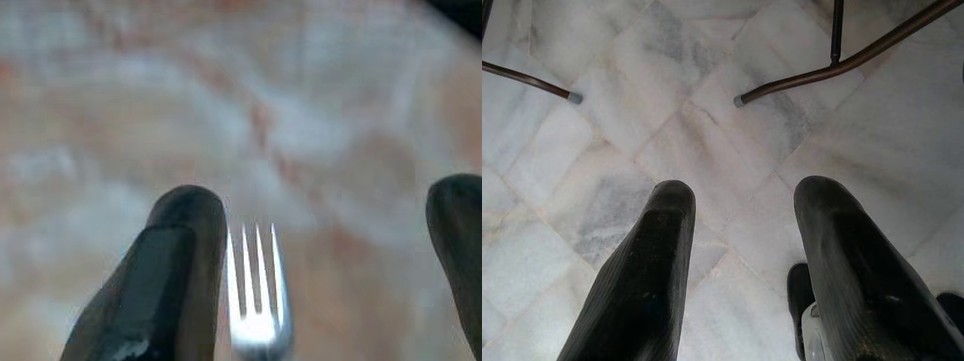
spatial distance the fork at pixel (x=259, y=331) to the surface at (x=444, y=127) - 0.176 m
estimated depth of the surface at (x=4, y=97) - 0.342 m
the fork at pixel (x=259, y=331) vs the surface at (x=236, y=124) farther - the surface at (x=236, y=124)
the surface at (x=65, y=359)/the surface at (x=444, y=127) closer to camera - the surface at (x=65, y=359)
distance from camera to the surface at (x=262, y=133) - 0.272 m
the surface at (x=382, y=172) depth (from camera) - 0.234 m
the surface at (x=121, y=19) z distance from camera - 0.487 m
